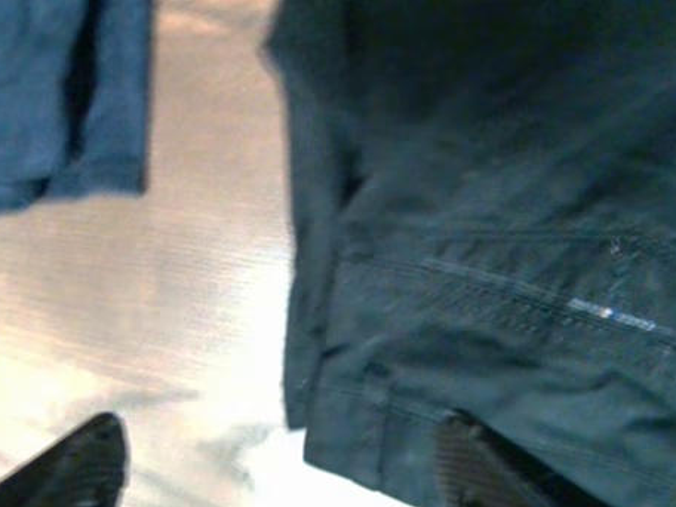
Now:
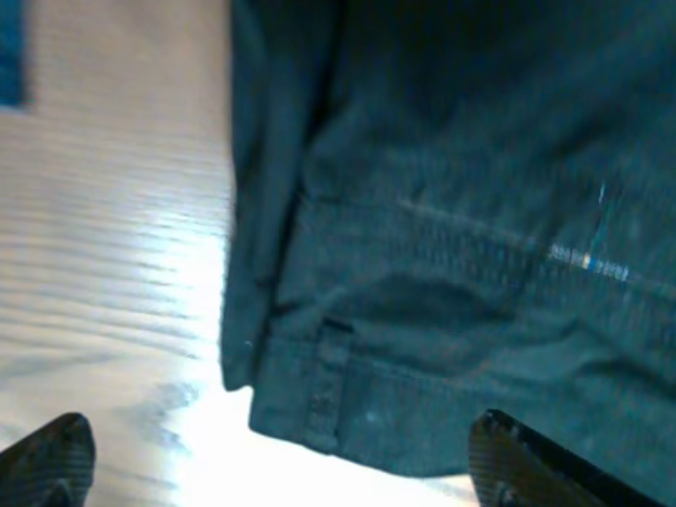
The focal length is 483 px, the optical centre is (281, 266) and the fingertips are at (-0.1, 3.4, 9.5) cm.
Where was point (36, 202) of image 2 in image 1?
[145, 267]
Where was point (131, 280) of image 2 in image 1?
[213, 329]
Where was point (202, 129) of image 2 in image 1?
[268, 205]
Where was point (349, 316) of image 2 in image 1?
[388, 361]
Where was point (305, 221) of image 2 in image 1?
[345, 277]
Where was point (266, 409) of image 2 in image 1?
[317, 443]
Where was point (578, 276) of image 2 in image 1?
[600, 326]
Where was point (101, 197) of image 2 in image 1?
[193, 263]
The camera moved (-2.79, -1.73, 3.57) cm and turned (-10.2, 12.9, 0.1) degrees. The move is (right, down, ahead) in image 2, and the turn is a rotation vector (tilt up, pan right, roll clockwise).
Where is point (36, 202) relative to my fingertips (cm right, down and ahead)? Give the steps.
In image 1: (145, 267)
Lens distortion: small
With the camera's turn undone = (145, 267) rotated by (10.2, -12.9, -0.1) degrees = (14, 176)
Disparity in y = 176 − 202 = -26 px
Pixels from centre = 176 − 266 = -90 px
Depth = (focal length × move down − pixels from centre × move ahead) ÷ disparity = (483 × (-1.73) − (-90) × 3.57) ÷ (-26) = (-835.59 − (-321.3)) ÷ (-26) = -514.29 ÷ (-26) = 19.8 cm
Right of the camera = (x − centre x) × depth ÷ focal length = (36 − 281) × 19.8 ÷ 483 = -10.0 cm
Down from the camera = (y − centre y) × depth ÷ focal length = (202 − 266) × 19.8 ÷ 483 = -2.6 cm
Offset = (right, down, depth) − fingertips = (-10.0, -2.6, 19.8) − (-0.1, 3.4, 9.5) = (-9.9, -6.0, 10.3) cm
Would closing now pinch that exact spot? no
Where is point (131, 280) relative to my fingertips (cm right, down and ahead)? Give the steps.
In image 1: (213, 329)
Lens distortion: small
With the camera's turn undone = (213, 329) rotated by (10.2, -12.9, -0.1) degrees = (97, 244)
Disparity in y = 244 − 280 = -36 px
Pixels from centre = 244 − 266 = -22 px
Depth = (focal length × move down − pixels from centre × move ahead) ÷ disparity = (483 × (-1.73) − (-22) × 3.57) ÷ (-36) = (-835.59 − (-78.54)) ÷ (-36) = -757.05 ÷ (-36) = 21.0 cm
Right of the camera = (x − centre x) × depth ÷ focal length = (131 − 281) × 21.0 ÷ 483 = -6.5 cm
Down from the camera = (y − centre y) × depth ÷ focal length = (280 − 266) × 21.0 ÷ 483 = 0.6 cm
Offset = (right, down, depth) − fingertips = (-6.5, 0.6, 21.0) − (-0.1, 3.4, 9.5) = (-6.4, -2.8, 11.5) cm
Would closing now pinch that exact spot? no
